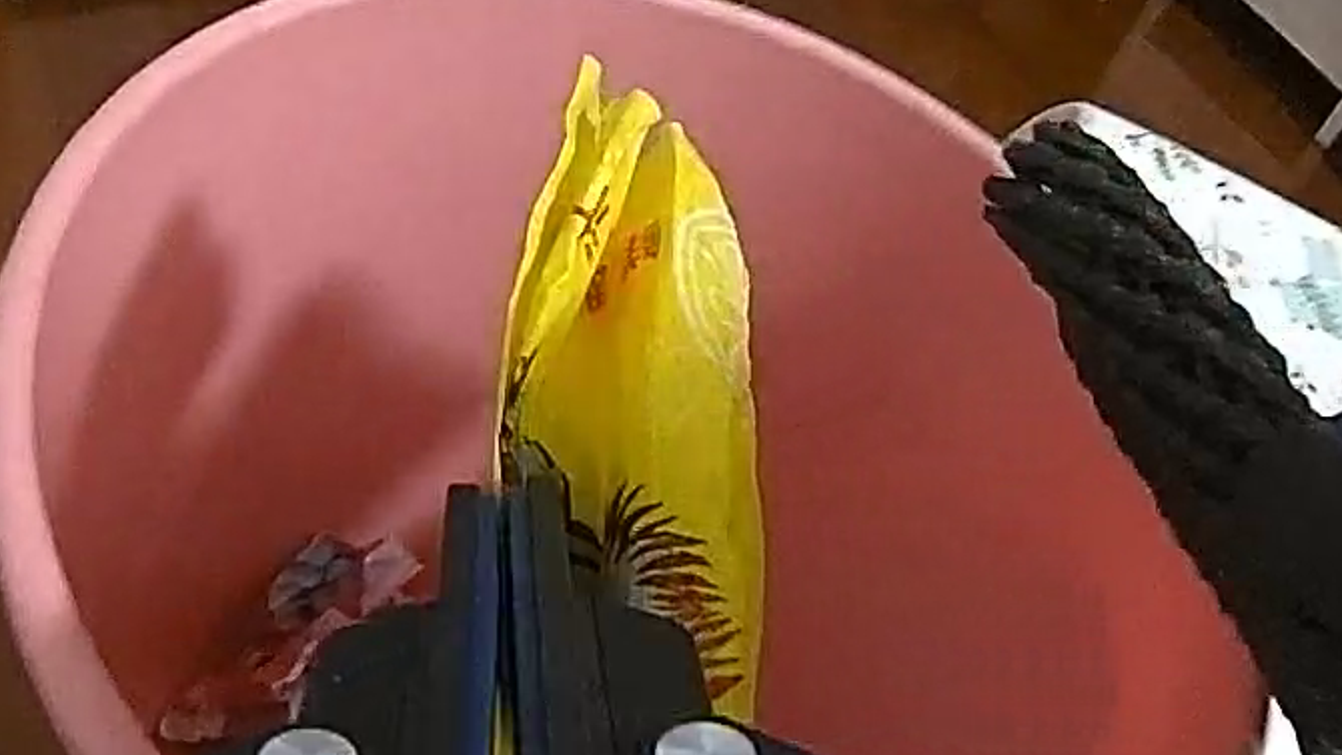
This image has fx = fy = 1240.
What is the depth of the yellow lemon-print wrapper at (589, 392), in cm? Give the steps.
Real size ~ 2.9 cm
Edges: (495, 398), (751, 383)
Size in pixels = sqrt((751 - 495)**2 + (398 - 383)**2) = 256 px
Depth = focal length * real size / size in pixels = 1240 * 2.9 / 256 = 14.0 cm
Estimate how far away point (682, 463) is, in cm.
12.7
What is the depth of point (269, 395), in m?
0.282
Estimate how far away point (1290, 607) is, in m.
0.117
